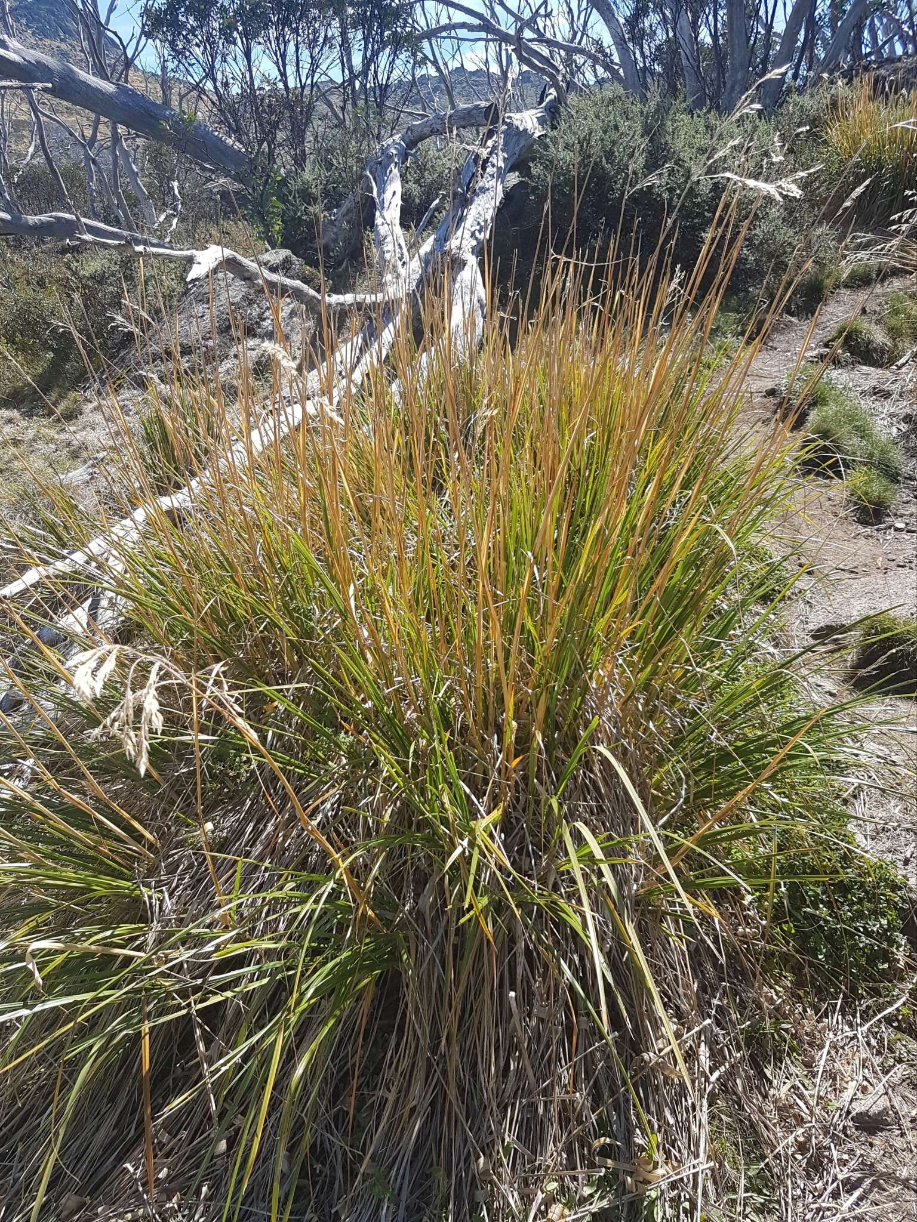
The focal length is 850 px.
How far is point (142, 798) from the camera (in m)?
1.871
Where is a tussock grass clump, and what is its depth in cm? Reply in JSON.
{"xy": [851, 438], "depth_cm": 301.9}
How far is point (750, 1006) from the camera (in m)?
1.740
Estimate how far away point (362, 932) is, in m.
1.605
